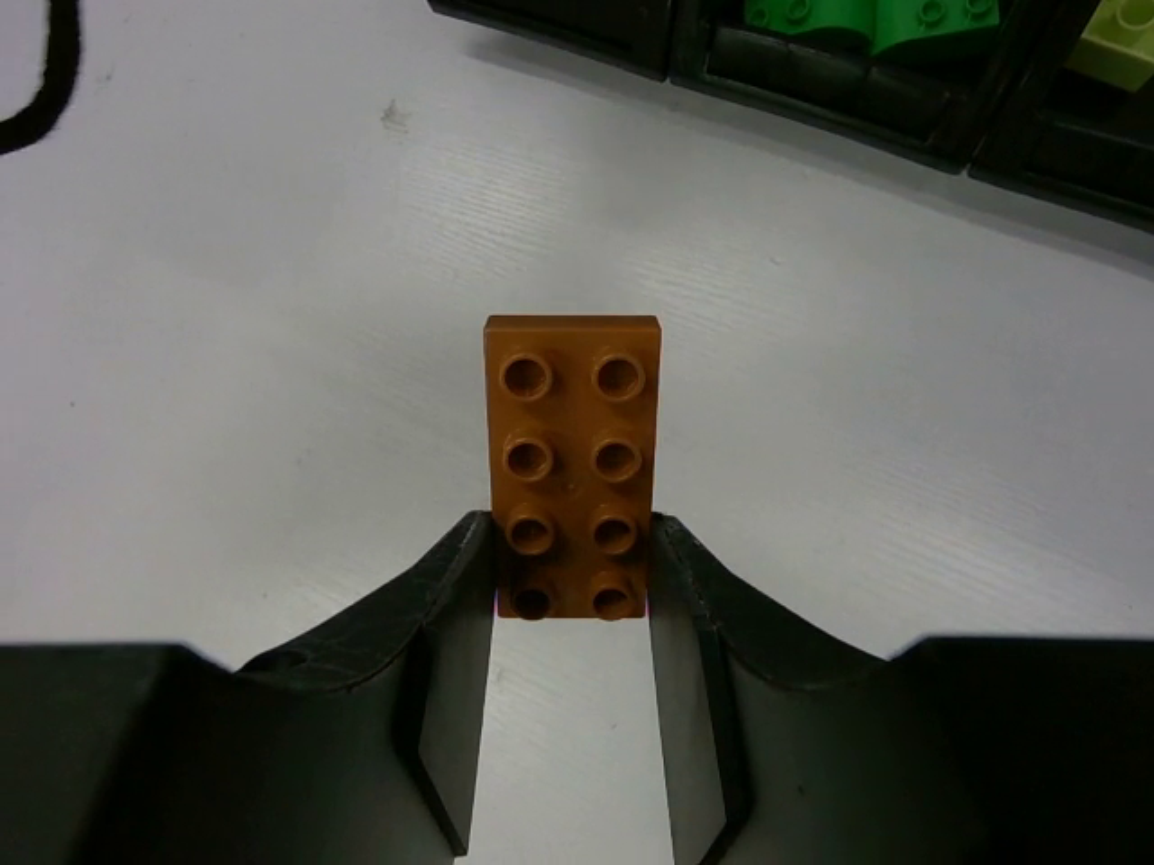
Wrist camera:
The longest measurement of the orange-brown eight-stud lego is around 6.1cm.
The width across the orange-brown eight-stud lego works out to 3.0cm.
